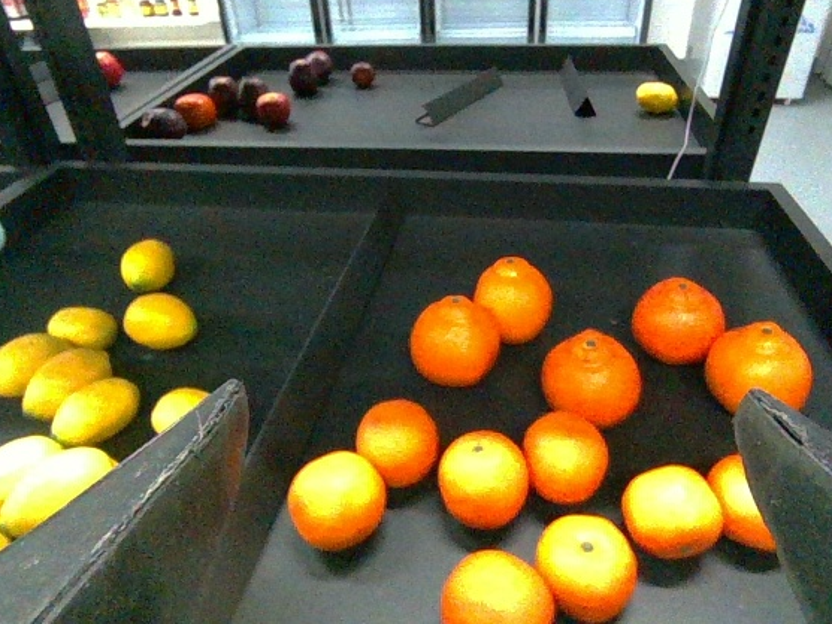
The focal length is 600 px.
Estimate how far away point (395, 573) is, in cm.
47.0
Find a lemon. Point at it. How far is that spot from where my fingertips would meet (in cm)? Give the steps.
Where the fingertips would meet: pixel (489, 406), depth ~ 10.0 cm
Lemon: pixel (99, 411), depth ~ 57.1 cm
Ahead = object depth - fingertip depth = 57.1 - 10.0 = 47.1 cm
Right of the fingertips ~ -34.0 cm
Down from the fingertips ~ 11.1 cm
Total distance = sqrt(ahead**2 + right**2 + down**2) = sqrt(47.1**2 + (-34.0)**2 + 11.1**2) = 59.1 cm
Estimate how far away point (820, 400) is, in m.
0.608
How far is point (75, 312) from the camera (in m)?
0.703
